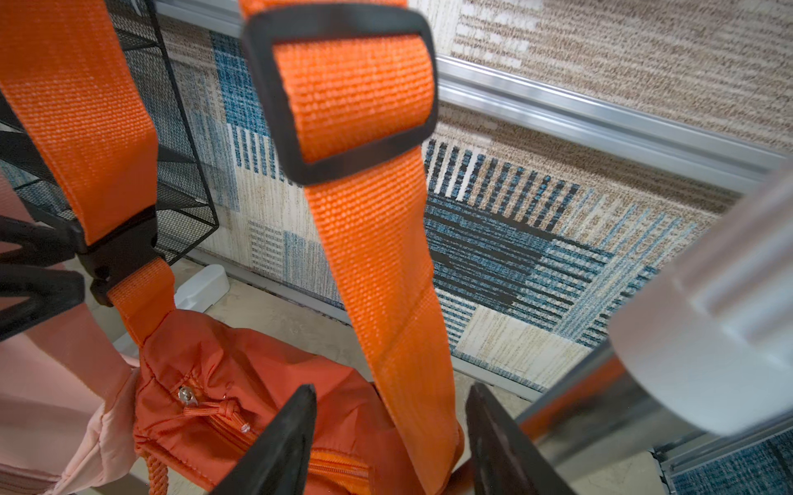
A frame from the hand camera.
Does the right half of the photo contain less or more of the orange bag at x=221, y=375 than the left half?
Less.
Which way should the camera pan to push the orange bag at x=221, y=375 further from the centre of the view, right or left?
Right.
